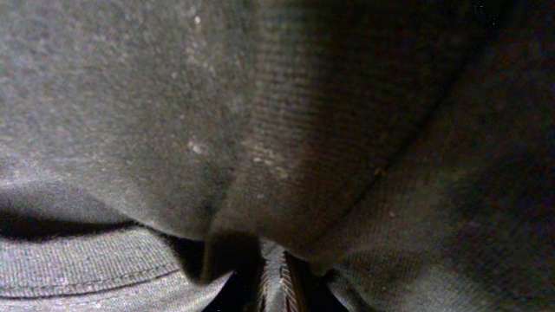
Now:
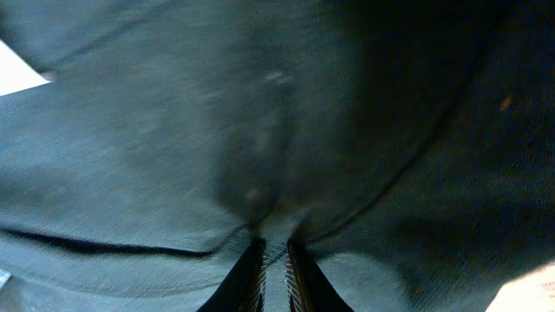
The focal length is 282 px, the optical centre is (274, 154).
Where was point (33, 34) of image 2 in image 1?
out of view
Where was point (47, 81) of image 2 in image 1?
out of view
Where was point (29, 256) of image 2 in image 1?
out of view
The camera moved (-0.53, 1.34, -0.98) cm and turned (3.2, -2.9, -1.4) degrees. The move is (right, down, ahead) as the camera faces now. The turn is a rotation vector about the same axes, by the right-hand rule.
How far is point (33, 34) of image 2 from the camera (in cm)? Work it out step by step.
Match in image 1: out of view, so can't triangulate
Depth by eye ≈ 7.5 cm
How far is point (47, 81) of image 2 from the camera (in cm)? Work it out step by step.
Match in image 1: out of view, so can't triangulate
Depth by eye ≈ 8.3 cm
